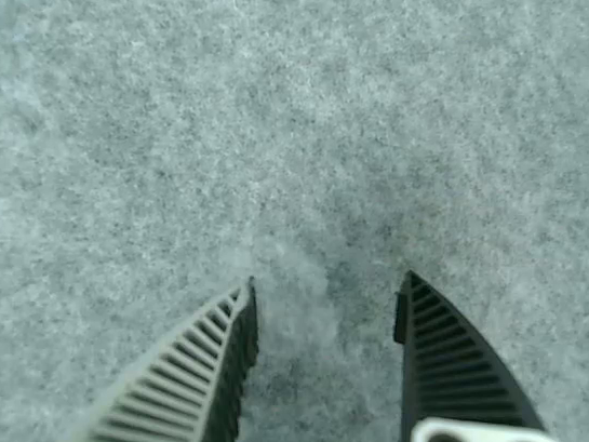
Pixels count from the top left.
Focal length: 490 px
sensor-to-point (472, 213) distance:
16.1 cm
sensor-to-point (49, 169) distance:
12.3 cm
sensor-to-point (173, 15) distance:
13.6 cm
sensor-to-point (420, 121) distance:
15.7 cm
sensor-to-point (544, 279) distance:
16.8 cm
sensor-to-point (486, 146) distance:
16.5 cm
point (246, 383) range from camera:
13.4 cm
